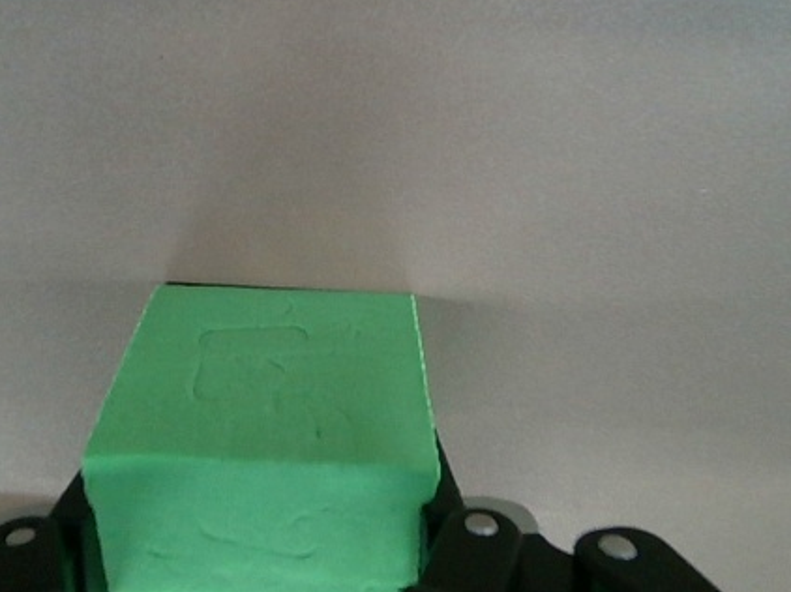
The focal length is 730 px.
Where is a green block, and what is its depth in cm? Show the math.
Position in the image: (261, 459)
Edge pixels: (85, 461), (437, 461)
Apparent span = 437 − 85 = 352 px
True span ≈ 5.8 cm
Distance = focal length × true span / apparent span = 730 × 5.8 / 352 = 12.0 cm
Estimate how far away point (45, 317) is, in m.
0.179
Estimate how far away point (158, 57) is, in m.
0.151
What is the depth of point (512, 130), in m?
0.153
